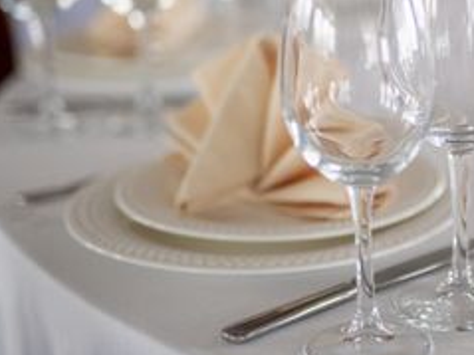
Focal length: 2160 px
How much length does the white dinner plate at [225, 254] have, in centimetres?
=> 23.4
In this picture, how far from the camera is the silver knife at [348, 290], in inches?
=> 49.8
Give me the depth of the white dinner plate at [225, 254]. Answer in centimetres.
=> 132.8
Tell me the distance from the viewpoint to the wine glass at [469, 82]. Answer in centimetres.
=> 120.4
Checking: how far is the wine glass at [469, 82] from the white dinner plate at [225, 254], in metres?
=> 0.218
